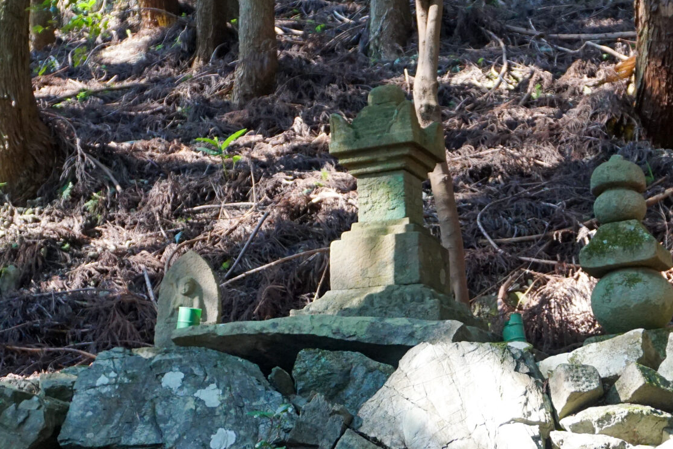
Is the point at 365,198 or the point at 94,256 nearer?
the point at 365,198

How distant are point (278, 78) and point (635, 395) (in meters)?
7.43

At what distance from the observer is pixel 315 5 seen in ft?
48.3

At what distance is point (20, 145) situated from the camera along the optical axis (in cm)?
936

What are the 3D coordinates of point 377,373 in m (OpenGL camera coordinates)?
(0.18, -0.65, -4.94)

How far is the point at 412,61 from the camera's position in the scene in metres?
11.9

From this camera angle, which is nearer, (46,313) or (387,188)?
(387,188)

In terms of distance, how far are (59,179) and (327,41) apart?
13.8ft

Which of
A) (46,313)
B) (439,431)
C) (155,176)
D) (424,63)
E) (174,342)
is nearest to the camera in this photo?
(439,431)

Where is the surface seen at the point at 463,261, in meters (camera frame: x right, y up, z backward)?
(0.72, -0.21, -6.36)

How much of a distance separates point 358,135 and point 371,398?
1.38 metres

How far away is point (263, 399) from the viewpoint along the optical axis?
4.88 metres

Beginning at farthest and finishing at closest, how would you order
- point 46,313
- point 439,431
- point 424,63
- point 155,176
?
1. point 155,176
2. point 46,313
3. point 424,63
4. point 439,431

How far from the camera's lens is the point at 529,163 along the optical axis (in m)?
9.48

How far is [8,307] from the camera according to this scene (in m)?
8.15

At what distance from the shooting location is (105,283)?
27.3ft

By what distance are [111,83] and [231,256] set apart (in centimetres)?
494

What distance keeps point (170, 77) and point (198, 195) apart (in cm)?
327

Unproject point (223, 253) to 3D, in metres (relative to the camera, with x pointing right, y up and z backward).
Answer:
(-0.85, -0.21, -8.56)

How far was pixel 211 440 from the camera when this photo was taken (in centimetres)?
478

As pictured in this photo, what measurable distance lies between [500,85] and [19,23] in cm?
467

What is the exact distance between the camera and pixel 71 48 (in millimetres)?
14343

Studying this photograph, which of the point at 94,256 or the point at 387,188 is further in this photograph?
the point at 94,256
